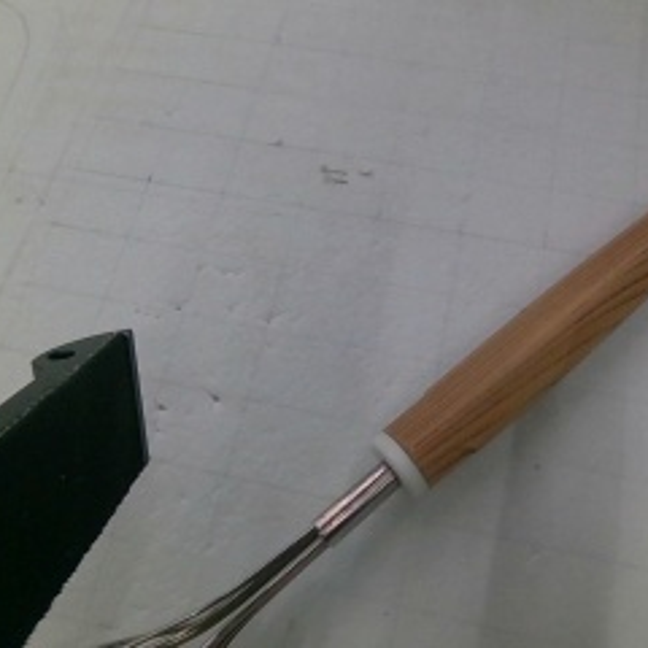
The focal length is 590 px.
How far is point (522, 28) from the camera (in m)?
0.20
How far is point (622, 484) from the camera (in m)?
0.14
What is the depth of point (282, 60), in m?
0.20
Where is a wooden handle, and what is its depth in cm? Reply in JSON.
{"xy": [473, 400], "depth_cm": 12.8}
